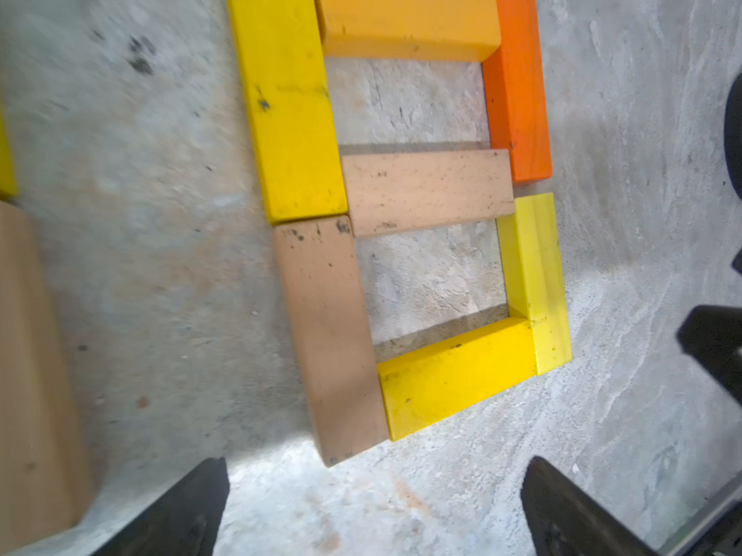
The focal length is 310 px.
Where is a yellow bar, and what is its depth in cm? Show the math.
Location: (273, 28)
Edges: (247, 113), (329, 99)
Span in the image = √((329 - 247)² + (113 - 99)²) = 83 px
Actual span ≈ 3.0 cm
Distance = focal length × actual span / span in the image = 310 × 3.0 / 83 = 11.2 cm
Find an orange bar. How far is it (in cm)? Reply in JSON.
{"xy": [512, 68], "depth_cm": 15.4}
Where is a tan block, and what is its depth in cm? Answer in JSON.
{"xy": [409, 190], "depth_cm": 13.0}
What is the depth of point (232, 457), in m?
0.116
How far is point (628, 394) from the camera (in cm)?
22.4
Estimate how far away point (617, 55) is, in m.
0.208
